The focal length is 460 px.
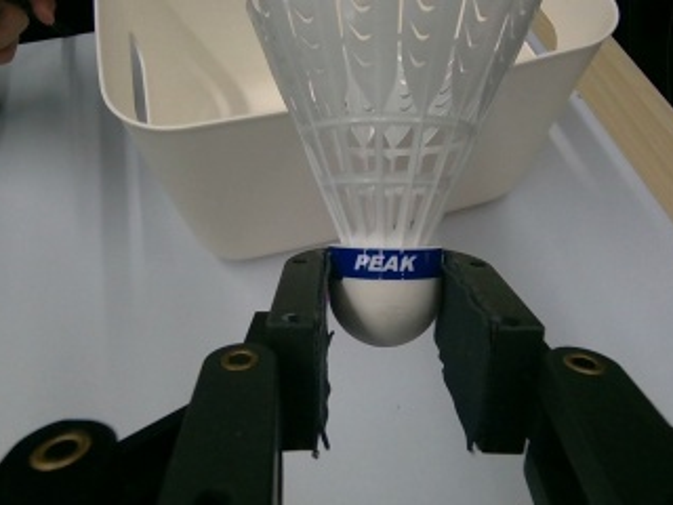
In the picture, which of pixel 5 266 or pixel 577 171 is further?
pixel 577 171

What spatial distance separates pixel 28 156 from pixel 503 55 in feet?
1.34

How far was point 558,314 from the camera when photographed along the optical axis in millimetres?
312

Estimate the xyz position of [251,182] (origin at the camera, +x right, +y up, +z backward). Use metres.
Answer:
(-0.045, 0.037, -0.241)

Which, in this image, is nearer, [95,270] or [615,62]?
[95,270]

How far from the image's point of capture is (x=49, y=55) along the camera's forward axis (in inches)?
16.73

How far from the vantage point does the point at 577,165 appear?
0.37 meters

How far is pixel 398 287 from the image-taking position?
95 mm

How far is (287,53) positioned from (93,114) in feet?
1.25

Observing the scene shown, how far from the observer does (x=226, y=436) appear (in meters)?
0.05

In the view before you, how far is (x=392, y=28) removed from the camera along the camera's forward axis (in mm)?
75

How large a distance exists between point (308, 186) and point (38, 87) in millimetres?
313

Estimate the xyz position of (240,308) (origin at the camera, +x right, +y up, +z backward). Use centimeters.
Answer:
(-6.6, -3.8, -31.4)

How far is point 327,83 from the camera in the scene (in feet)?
0.27

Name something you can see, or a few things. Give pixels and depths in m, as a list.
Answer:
- white plastic shuttlecock [388, 158]: 0.087 m

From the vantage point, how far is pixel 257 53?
375 mm

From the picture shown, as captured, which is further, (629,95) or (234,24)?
(629,95)

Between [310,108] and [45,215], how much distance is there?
1.119 feet
